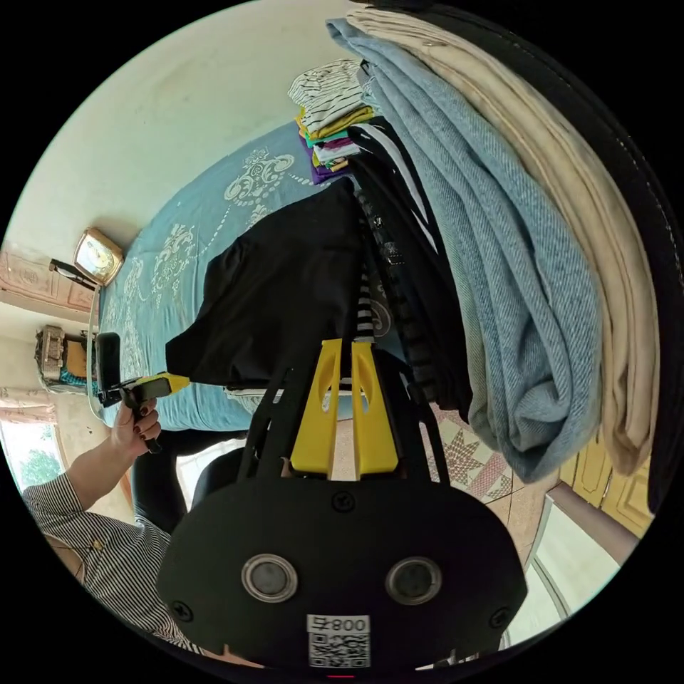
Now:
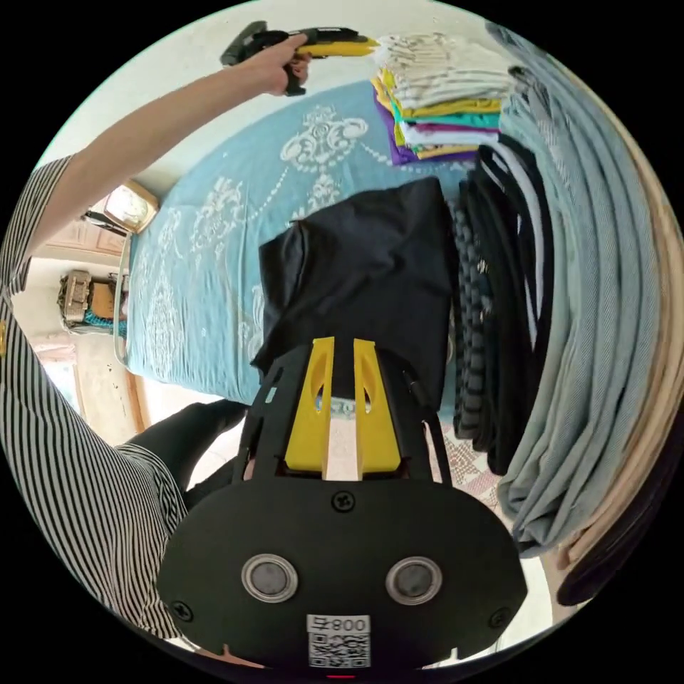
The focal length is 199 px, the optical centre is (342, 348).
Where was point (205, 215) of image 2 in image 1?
[163, 258]
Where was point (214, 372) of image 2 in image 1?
[176, 402]
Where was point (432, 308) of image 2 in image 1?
[353, 278]
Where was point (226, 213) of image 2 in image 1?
[181, 253]
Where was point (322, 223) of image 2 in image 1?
[254, 238]
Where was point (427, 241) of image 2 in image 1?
[338, 225]
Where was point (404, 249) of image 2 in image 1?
[320, 238]
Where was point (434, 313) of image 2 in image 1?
[356, 282]
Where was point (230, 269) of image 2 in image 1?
[185, 300]
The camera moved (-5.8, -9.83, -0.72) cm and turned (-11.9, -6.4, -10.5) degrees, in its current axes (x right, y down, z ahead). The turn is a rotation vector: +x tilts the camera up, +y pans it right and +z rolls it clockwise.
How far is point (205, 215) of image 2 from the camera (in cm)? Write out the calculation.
Same point in image 1: (163, 258)
Lens distortion: too large to triangulate
Depth by eye ~ 53.5 cm
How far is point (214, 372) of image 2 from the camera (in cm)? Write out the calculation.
Same point in image 1: (176, 402)
Lens distortion: too large to triangulate
Depth by eye ~ 50.1 cm
